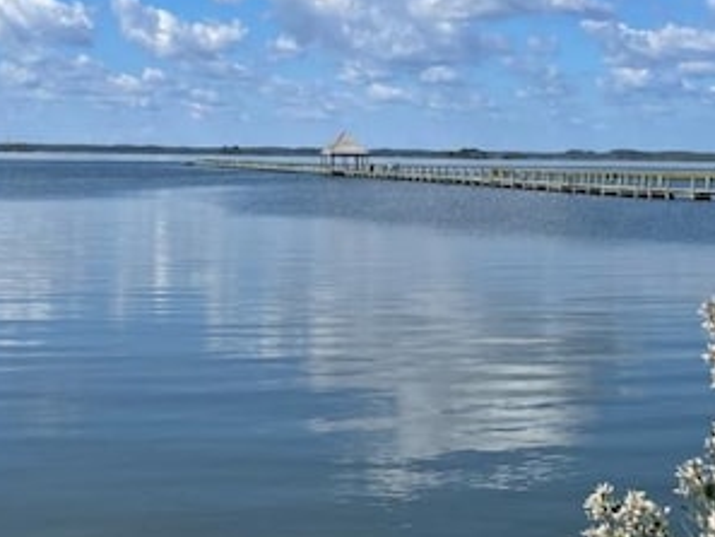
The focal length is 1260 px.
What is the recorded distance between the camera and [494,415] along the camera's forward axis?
23.8 metres

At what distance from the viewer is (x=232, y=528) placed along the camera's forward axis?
16741 millimetres

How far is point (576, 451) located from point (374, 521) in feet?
16.6

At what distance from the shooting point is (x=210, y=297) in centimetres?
4288

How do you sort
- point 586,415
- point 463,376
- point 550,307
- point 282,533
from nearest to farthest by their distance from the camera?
point 282,533 → point 586,415 → point 463,376 → point 550,307

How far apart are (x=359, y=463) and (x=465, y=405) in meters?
5.07

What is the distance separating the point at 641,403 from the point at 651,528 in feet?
55.3

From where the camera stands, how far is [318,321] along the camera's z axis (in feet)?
122

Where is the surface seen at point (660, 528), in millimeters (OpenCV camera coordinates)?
(1991, 1700, 8407)

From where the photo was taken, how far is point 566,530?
55.1ft

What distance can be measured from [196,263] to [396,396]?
30927 millimetres

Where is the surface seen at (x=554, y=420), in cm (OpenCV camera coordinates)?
(362, 277, 2339)

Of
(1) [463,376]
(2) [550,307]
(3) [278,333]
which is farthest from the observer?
(2) [550,307]

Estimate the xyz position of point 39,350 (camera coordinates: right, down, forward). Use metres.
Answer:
(-7.76, 1.98, 31.20)

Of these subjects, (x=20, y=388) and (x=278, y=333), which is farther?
(x=278, y=333)

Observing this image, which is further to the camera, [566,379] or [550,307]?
[550,307]

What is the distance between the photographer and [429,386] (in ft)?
87.8

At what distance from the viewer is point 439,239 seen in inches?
2906

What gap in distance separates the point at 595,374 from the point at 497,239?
151ft

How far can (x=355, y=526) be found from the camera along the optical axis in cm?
1691

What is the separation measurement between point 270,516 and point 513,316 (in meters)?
22.5

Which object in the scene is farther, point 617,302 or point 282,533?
point 617,302

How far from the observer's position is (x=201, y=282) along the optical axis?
47533mm
